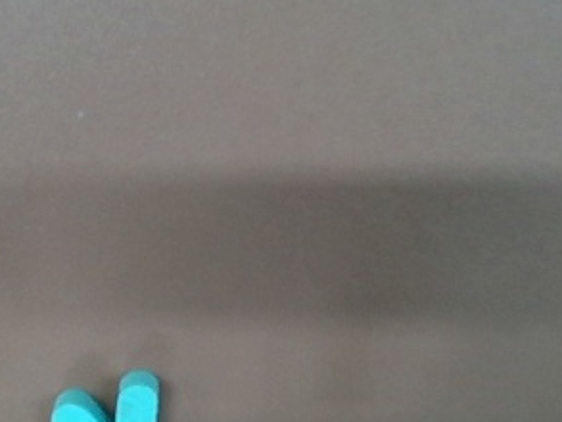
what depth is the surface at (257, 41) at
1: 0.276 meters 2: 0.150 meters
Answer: 2: 0.150 meters
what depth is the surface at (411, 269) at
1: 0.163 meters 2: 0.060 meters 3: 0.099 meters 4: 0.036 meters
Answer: 1: 0.163 meters
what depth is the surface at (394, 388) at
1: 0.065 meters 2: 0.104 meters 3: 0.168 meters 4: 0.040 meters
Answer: 3: 0.168 meters
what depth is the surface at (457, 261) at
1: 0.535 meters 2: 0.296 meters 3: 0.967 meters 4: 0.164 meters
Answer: 4: 0.164 meters
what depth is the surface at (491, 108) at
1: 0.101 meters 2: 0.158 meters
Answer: 2: 0.158 meters
